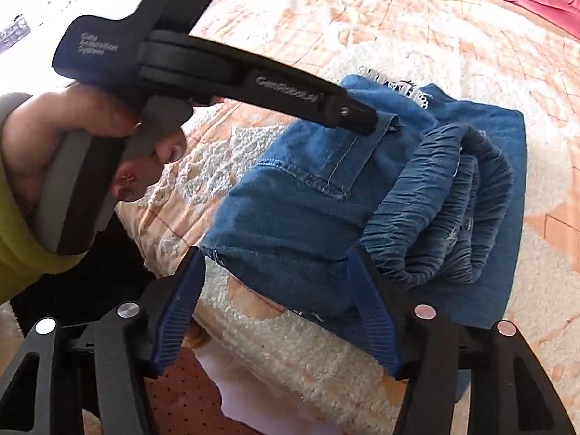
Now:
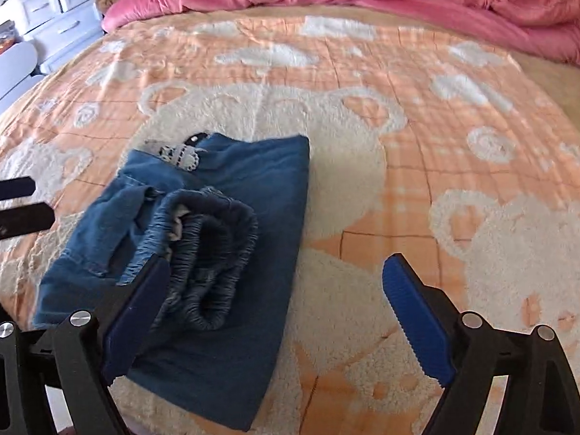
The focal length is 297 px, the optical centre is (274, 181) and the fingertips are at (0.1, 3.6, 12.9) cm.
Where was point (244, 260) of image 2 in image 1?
[503, 214]
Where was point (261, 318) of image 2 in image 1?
[495, 280]
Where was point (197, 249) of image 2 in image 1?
[471, 191]
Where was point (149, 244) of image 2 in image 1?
[430, 173]
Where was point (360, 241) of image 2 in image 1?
[558, 227]
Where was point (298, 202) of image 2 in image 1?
[522, 175]
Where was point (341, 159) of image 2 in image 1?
[539, 147]
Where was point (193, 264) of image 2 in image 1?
[466, 205]
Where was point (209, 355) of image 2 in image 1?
[445, 311]
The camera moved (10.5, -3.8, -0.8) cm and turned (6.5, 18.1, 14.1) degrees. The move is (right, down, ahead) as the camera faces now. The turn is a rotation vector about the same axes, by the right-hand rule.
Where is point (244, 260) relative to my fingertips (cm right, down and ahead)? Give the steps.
Same point in image 1: (503, 214)
Lens distortion: too large to triangulate
Depth ≈ 18.7 cm
Right of the camera ≈ -1.9 cm
Down from the camera ≈ 5.2 cm
Offset = (right, down, depth) − fingertips = (-1.9, 5.2, 18.7) − (0.1, 3.6, 12.9) = (-2.0, 1.6, 5.8) cm
Would the fingertips close on that exact spot? no
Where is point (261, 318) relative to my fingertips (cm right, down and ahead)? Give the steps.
Same point in image 1: (495, 280)
Lens distortion: too large to triangulate
Depth ≈ 17.2 cm
Right of the camera ≈ -0.8 cm
Down from the camera ≈ 8.6 cm
Offset = (right, down, depth) − fingertips = (-0.8, 8.6, 17.2) − (0.1, 3.6, 12.9) = (-0.9, 5.0, 4.3) cm
Would the fingertips close on that exact spot? no
